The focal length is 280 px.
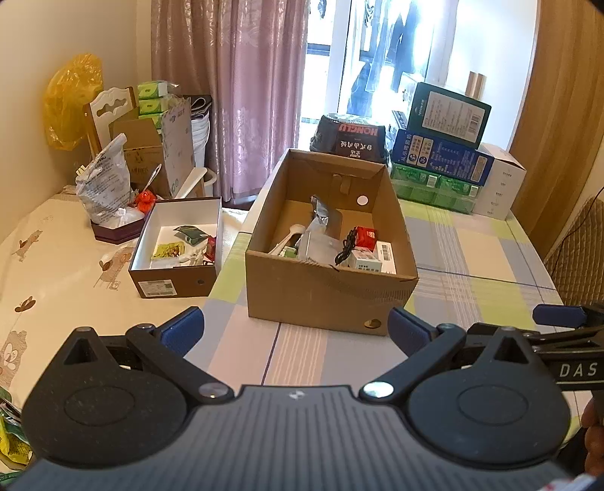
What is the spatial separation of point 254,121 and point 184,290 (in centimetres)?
129.5

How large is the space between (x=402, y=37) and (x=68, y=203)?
241.9 cm

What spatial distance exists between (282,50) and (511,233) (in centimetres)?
145.2

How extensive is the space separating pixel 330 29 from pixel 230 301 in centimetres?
173.6

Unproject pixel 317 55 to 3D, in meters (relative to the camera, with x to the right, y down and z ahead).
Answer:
(0.134, -1.188, 1.528)

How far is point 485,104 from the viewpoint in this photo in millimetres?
502

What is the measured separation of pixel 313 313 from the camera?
0.37m

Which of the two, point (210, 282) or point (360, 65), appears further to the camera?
point (360, 65)

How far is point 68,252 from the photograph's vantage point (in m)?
0.81

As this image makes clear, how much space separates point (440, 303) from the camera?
454 mm

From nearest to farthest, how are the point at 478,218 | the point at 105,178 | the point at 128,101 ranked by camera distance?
1. the point at 478,218
2. the point at 105,178
3. the point at 128,101

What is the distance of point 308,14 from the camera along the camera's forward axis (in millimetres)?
1159

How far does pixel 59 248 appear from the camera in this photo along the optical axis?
820 millimetres

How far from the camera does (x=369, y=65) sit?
1.77 metres

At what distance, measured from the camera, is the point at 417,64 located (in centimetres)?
168.3

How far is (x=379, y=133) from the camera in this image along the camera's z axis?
64.4 centimetres

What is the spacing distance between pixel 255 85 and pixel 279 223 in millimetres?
1309

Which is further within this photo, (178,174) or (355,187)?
(178,174)

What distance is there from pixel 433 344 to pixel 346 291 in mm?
259

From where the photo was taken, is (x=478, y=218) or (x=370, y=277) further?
(x=478, y=218)

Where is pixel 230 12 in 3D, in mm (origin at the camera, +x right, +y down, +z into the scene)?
(-376, -1300, 1180)

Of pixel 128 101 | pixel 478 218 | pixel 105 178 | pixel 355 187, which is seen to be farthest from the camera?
pixel 128 101

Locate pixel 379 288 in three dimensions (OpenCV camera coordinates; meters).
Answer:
(0.099, 0.058, 0.327)
